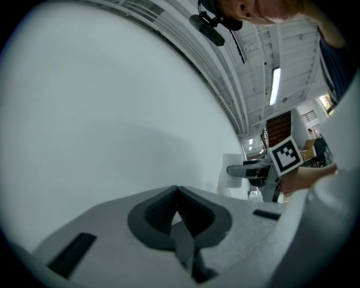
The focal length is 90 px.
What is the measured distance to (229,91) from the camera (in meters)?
1.398

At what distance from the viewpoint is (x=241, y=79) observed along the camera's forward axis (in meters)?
1.217

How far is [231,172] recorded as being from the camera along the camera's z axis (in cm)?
20.2

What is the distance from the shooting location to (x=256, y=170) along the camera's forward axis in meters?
0.152

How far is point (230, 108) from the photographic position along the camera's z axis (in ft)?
6.025

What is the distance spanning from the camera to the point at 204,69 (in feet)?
3.327

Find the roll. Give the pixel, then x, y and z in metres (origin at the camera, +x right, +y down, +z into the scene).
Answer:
(232, 181), at (0.142, 0.102, 0.204)

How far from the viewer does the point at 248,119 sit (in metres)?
2.350

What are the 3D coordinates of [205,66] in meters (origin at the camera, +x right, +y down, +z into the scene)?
(0.374, -1.136, 0.983)

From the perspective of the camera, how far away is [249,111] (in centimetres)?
200.1
